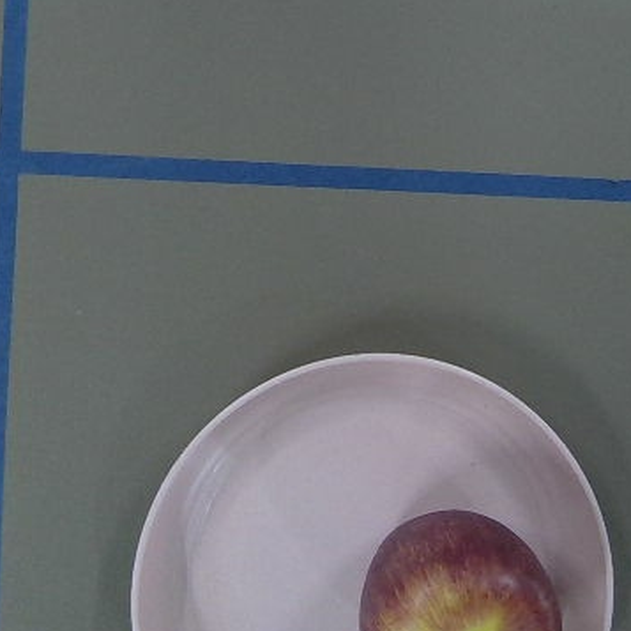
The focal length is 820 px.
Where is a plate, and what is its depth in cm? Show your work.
Pixel: (271, 515)
Edge pixels: (152, 504), (596, 504)
Size in the image = 596 - 152 = 444 px
Physical size ~ 18.4 cm
Distance = focal length * physical size / size in the image = 820 * 18.4 / 444 = 34.0 cm
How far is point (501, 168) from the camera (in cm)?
37.2
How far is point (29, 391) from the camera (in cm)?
35.8
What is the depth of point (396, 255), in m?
0.368
